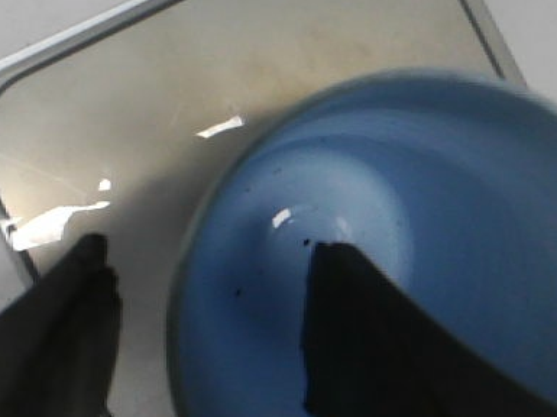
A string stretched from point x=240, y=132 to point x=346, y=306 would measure 3 inches.
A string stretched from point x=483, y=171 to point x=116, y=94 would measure 3 inches.
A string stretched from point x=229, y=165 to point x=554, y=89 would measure 5 inches.
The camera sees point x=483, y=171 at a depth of 6 inches.
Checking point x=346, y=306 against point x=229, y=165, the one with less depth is point x=346, y=306.
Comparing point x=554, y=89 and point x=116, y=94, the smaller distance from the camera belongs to point x=116, y=94.
